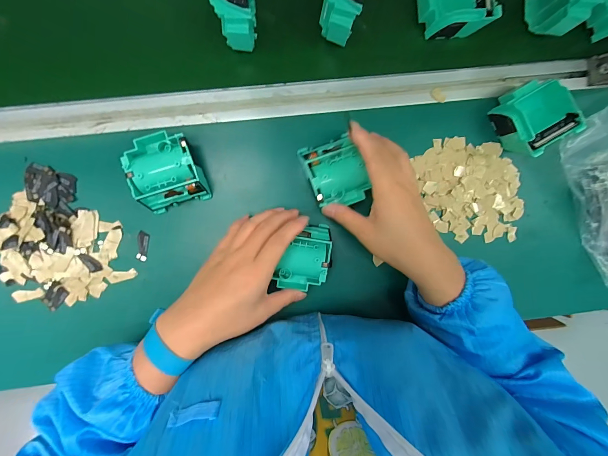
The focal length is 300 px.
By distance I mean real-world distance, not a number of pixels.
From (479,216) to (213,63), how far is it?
399 millimetres

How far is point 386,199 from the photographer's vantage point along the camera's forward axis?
29.5 centimetres

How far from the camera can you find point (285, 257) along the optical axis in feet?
1.131

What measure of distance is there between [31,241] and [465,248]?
541mm

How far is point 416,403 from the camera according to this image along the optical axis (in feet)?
0.728

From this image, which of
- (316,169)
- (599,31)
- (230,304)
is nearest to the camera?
(230,304)

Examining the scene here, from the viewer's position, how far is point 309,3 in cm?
36.1

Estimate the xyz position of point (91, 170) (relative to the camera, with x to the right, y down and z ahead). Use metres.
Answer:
(-0.256, -0.069, 0.361)

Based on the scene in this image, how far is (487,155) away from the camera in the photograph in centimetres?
38.2

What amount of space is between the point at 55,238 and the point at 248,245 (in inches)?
9.52

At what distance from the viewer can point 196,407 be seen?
0.232 meters

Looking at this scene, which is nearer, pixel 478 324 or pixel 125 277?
pixel 478 324

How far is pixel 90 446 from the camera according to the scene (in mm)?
253

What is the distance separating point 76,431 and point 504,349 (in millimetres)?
404

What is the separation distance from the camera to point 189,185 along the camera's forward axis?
33.8cm

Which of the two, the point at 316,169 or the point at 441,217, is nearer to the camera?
the point at 316,169

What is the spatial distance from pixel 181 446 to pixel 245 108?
0.342 metres

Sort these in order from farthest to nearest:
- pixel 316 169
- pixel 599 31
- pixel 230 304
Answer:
pixel 599 31 → pixel 316 169 → pixel 230 304

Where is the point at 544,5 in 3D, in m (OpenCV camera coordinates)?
(0.292, -0.270, 0.368)

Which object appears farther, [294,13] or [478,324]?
[294,13]

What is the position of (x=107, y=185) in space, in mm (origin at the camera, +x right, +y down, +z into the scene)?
(-238, -51, 362)

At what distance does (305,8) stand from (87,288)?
17.00 inches

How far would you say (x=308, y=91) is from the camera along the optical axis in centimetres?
37.1
